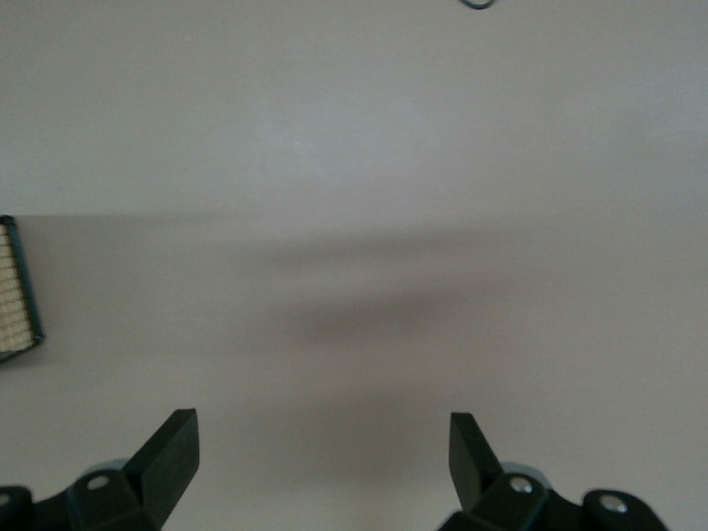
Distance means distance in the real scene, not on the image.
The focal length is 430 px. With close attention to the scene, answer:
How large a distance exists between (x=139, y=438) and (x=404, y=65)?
22.32 inches

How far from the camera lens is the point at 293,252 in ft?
1.694

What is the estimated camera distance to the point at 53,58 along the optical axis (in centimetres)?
47.4

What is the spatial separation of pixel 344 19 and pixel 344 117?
106 mm

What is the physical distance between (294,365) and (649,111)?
524mm

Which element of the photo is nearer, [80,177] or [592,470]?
[80,177]

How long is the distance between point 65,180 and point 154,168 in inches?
4.15

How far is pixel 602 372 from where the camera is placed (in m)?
0.552

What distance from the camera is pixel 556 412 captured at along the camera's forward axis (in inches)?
22.00

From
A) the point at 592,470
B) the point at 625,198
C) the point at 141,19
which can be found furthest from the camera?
the point at 592,470

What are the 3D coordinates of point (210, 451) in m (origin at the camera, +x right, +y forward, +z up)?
(-0.191, 0.557, -0.242)

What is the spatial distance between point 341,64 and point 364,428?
447 millimetres

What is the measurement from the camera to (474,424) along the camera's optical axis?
0.440 feet

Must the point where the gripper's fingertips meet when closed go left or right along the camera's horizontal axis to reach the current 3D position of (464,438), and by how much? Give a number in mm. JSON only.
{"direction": "right", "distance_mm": 43}

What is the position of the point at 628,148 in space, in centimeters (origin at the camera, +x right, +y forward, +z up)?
(32.4, 50.5, 14.1)

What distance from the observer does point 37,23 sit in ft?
1.535

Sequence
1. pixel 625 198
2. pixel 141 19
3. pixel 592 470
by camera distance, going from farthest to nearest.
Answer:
1. pixel 592 470
2. pixel 625 198
3. pixel 141 19

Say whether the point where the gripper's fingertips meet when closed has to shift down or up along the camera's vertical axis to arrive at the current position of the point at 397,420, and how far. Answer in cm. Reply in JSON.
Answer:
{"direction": "down", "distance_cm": 14.0}

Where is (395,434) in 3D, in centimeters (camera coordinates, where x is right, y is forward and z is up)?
(5.1, 55.9, -21.9)

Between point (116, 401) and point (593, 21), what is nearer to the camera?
point (593, 21)

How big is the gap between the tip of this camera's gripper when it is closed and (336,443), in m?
0.431

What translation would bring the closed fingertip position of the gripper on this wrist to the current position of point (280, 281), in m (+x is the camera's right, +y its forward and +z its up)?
(-0.082, 0.358, 0.042)

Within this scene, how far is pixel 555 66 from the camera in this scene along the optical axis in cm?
48.7

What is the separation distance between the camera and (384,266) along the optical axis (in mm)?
522

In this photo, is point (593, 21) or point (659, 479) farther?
point (659, 479)

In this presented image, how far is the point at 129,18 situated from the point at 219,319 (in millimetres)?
354

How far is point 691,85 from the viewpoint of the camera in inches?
19.46
